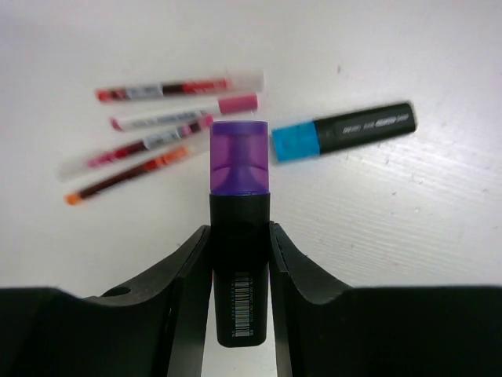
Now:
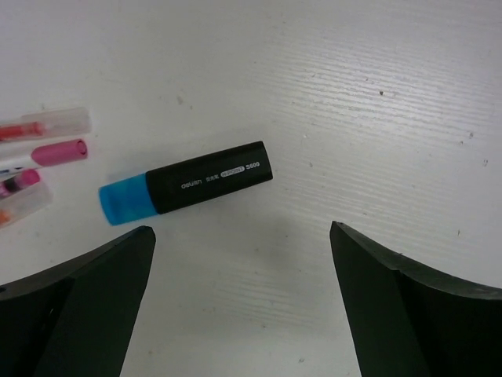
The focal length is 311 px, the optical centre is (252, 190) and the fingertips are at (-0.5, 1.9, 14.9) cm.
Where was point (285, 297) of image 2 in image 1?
[415, 235]
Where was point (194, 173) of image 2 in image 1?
[354, 121]
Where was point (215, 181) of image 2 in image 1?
[370, 128]
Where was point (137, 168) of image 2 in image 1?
[299, 118]
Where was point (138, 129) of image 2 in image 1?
[302, 90]
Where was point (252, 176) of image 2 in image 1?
[401, 126]
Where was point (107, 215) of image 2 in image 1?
[278, 152]
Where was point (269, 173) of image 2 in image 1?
[414, 125]
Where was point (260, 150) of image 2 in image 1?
[407, 107]
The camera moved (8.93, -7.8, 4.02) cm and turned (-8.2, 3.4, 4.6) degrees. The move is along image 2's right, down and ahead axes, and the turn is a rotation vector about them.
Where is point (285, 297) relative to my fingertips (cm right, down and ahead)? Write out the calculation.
Same point in image 1: (415, 235)
Lens distortion: small
Corrected for the turn = (415, 235) rotated by (8.2, -3.4, -4.6) degrees = (392, 178)
Disparity in y = 178 − 297 = -119 px
Pixels from centre = 178 − 190 = -12 px
Depth = (focal length × move down − pixels from centre × move ahead) / disparity = (311 × (-7.8) − (-12) × 4.02) / (-119) = (-2425.8 − (-48.24)) / (-119) = -2377.56 / (-119) = 20.0 cm
Right of the camera = (x − centre x) × depth / focal length = (285 − 252) × 20.0 / 311 = 2.1 cm
Down from the camera = (y − centre y) × depth / focal length = (297 − 190) × 20.0 / 311 = 6.9 cm
Offset = (right, down, depth) − fingertips = (2.1, 6.9, 20.0) − (-0.5, 1.9, 14.9) = (2.6, 5.0, 5.1) cm
Is that point where the fingertips would close? no
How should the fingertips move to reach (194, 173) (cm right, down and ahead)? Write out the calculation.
Same point in image 1: (354, 121)
Lens distortion: small
Corrected for the turn = (354, 121) rotated by (8.2, -3.4, -4.6) degrees = (330, 67)
Disparity in x = 330 − 194 = 136 px
Pixels from centre = 330 − 252 = 78 px
Depth = (focal length × move right − pixels from centre × move ahead) / disparity = (311 × 8.93 − 78 × 4.02) / 136 = (2777.23 − 313.56) / 136 = 2463.67 / 136 = 18.1 cm
Right of the camera = (x − centre x) × depth / focal length = (194 − 252) × 18.1 / 311 = -3.4 cm
Down from the camera = (y − centre y) × depth / focal length = (173 − 190) × 18.1 / 311 = -1.0 cm
Offset = (right, down, depth) − fingertips = (-3.4, -1.0, 18.1) − (-0.5, 1.9, 14.9) = (-2.9, -2.9, 3.2) cm
Is that point where the fingertips would close? no
